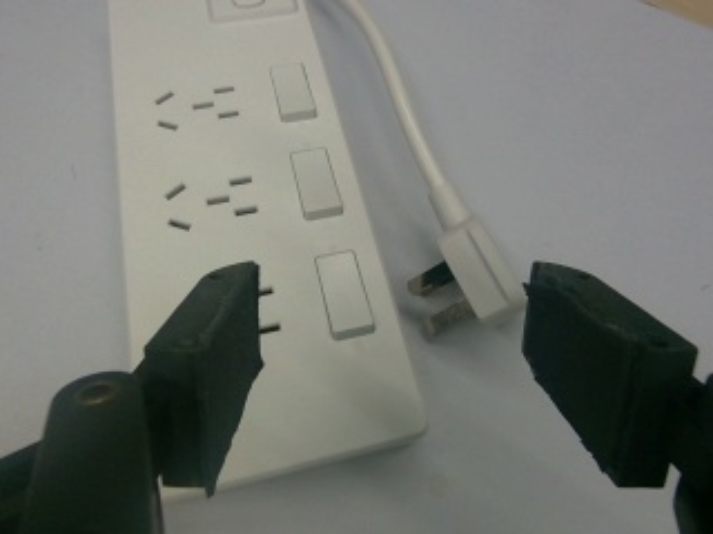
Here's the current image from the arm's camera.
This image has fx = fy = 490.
Q: Figure out the depth difference between the spot at (206,268) and the closer spot at (604,299)
(in millimetres)
A: 76
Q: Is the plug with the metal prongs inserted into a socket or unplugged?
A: Unplugged
Q: Depth of the spot at (667,430) from the viewer, in millimetres?
A: 70
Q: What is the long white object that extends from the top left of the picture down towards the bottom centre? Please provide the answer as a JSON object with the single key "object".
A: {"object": "power strip"}
Q: The plug at (466,274) is how far from the camera, in millimetres?
A: 158
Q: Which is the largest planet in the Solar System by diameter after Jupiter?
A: Saturn
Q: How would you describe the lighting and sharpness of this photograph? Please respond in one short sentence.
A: The lighting is rather dim and the image is slightly soft and grainy.
Q: Depth difference? the spot at (645,239) vs. the spot at (181,441). (in millimetres)
A: 136
